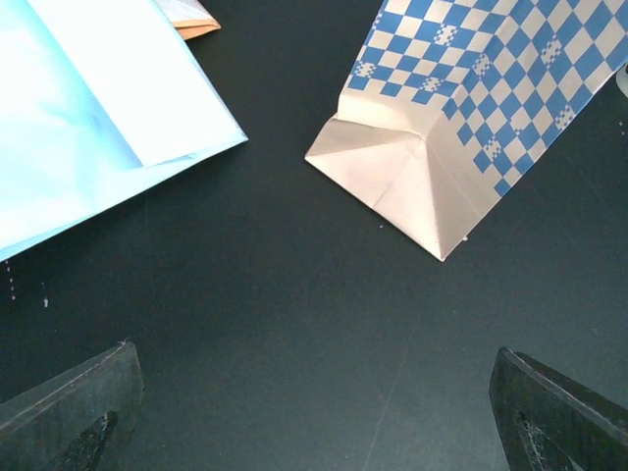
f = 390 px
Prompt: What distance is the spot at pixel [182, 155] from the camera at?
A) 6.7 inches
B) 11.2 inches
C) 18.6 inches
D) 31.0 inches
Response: B

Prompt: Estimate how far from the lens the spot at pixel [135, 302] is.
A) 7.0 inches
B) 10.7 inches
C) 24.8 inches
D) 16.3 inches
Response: B

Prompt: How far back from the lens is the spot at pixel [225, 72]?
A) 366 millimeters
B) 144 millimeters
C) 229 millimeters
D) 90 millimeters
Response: A

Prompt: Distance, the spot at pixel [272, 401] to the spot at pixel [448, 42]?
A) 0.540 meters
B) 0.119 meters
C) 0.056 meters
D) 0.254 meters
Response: D

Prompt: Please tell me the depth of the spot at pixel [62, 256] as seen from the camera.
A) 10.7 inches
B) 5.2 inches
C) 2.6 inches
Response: A

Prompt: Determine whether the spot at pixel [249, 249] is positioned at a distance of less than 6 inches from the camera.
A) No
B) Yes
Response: A

